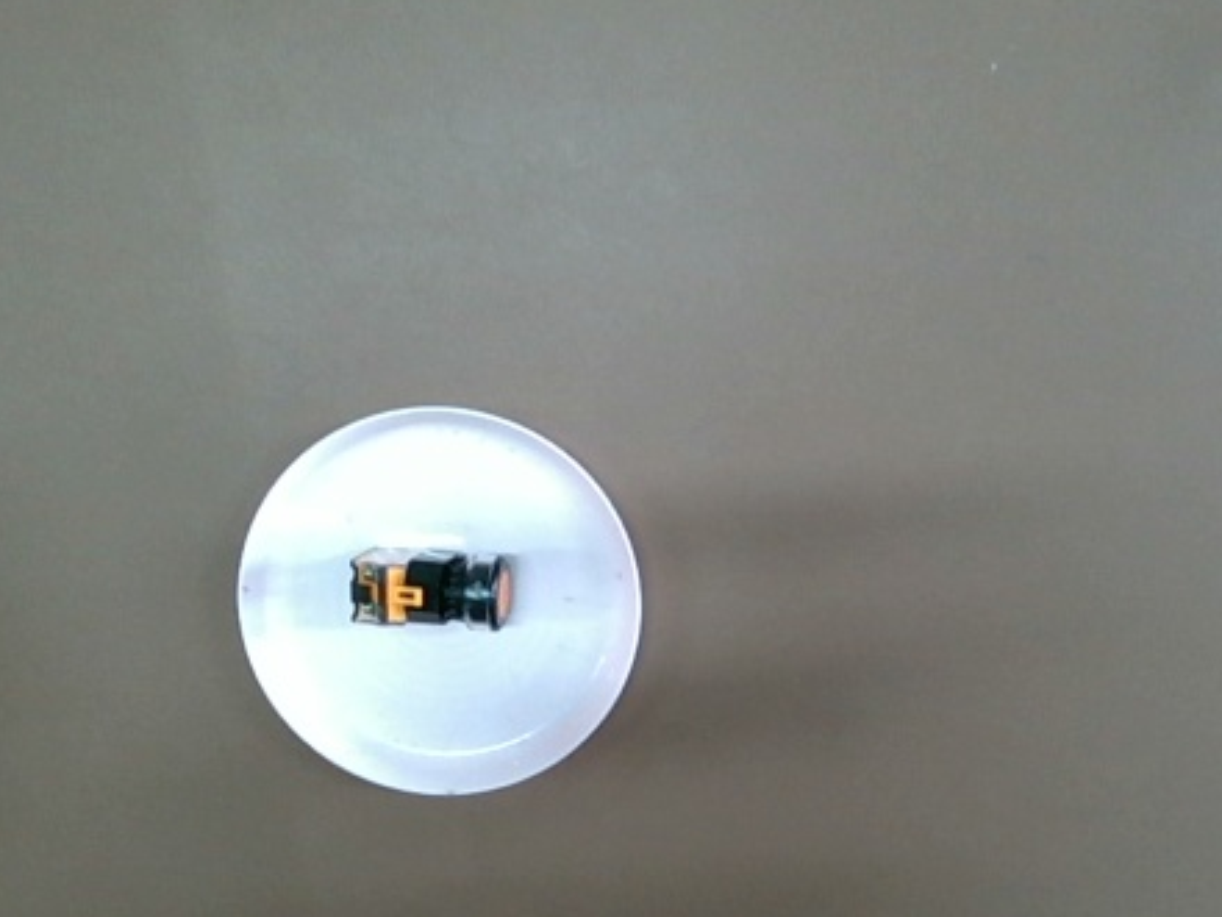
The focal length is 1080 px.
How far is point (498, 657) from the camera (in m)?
0.522
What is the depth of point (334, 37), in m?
0.455
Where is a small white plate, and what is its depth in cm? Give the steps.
Pixel: (426, 707)
Endpoints: (240, 600), (640, 600)
Span in the image = 640 - 240 = 400 px
Actual span ≈ 18.6 cm
Distance from the camera = focal length * actual span / span in the image = 1080 * 18.6 / 400 = 50.2 cm
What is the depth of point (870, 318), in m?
0.497
